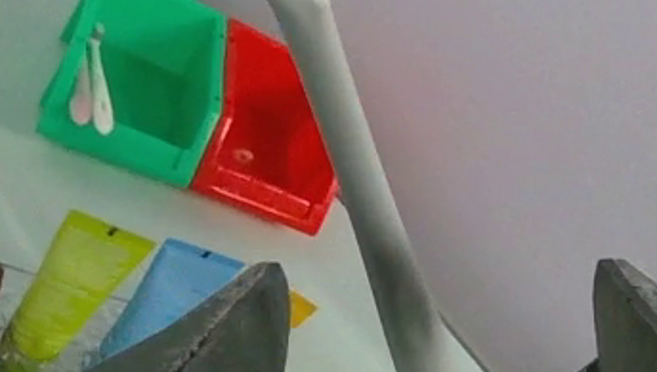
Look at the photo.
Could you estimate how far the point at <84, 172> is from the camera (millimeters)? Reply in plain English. The point at <84, 172> sits 690 millimeters from the camera.
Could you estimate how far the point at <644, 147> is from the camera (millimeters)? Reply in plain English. The point at <644, 147> sits 723 millimeters from the camera.
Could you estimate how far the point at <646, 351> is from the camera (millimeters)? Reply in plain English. The point at <646, 351> sits 101 millimeters from the camera.
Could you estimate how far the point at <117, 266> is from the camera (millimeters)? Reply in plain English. The point at <117, 266> sits 449 millimeters from the camera.
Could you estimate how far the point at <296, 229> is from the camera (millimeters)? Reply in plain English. The point at <296, 229> sits 785 millimeters from the camera.
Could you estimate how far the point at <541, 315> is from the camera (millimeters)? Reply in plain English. The point at <541, 315> sits 818 millimeters from the camera.
